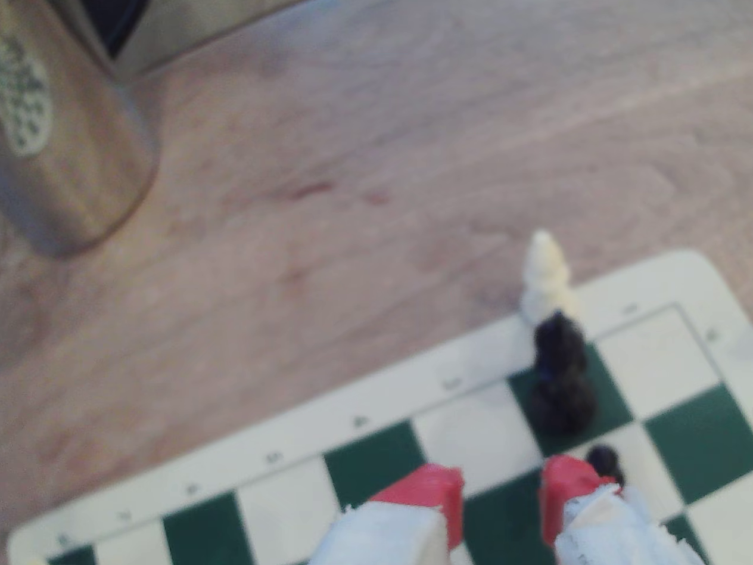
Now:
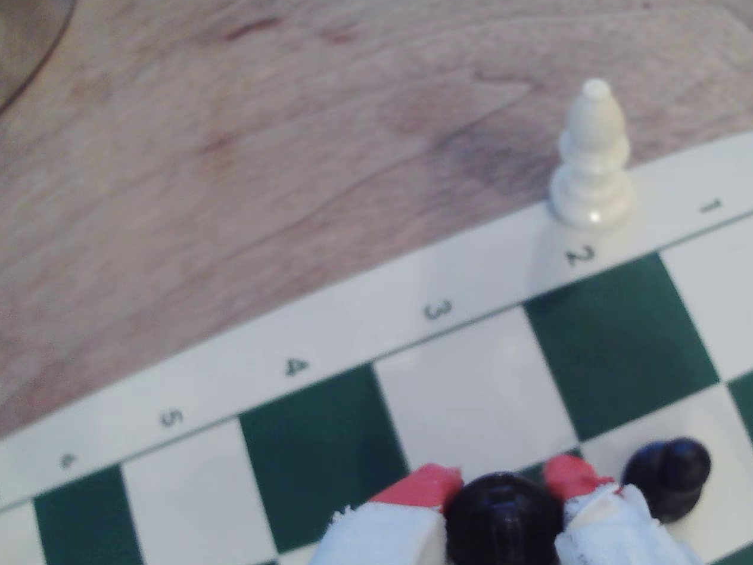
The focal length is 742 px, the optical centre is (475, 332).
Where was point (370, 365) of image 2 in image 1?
[409, 419]
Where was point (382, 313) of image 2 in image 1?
[416, 387]
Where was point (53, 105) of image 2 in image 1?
[155, 237]
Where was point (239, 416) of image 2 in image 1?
[323, 455]
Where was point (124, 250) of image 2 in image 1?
[230, 347]
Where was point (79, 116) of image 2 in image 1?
[180, 248]
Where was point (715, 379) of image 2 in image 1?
[633, 420]
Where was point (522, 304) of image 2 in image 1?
[505, 378]
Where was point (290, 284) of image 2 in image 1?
[354, 370]
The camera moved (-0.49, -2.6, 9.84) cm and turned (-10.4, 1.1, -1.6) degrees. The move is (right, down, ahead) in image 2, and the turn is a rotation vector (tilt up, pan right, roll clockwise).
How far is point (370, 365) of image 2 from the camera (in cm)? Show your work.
Match in image 1: (409, 419)
Lens distortion: small
Without the rotation = (409, 419) rotated by (10.4, -1.1, 1.6) degrees = (394, 282)
Disparity in y = 282 - 365 = -83 px
Pixels from centre = 282 - 332 = -50 px
Depth = (focal length * move down - pixels from centre * move ahead) / disparity = (742 * (-2.6) - (-50) * 9.84) / (-83) = (-1929.2 - (-492)) / (-83) = -1437.2 / (-83) = 17.3 cm
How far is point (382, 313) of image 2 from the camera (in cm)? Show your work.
Match in image 1: (416, 387)
Lens distortion: small
Without the rotation = (416, 387) rotated by (10.4, -1.1, 1.6) degrees = (402, 250)
Disparity in y = 250 - 313 = -63 px
Pixels from centre = 250 - 332 = -82 px
Depth = (focal length * move down - pixels from centre * move ahead) / disparity = (742 * (-2.6) - (-82) * 9.84) / (-63) = (-1929.2 - (-806.88)) / (-63) = -1122.32 / (-63) = 17.8 cm
